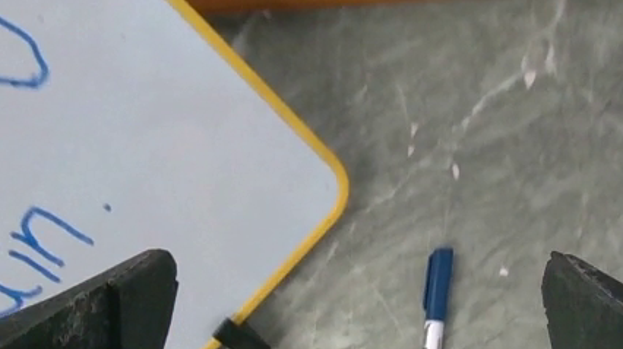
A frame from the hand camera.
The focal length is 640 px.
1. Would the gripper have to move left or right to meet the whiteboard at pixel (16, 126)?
left
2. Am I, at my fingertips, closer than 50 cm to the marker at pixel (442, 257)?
yes
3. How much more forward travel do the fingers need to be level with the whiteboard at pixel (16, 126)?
about 4.7 in
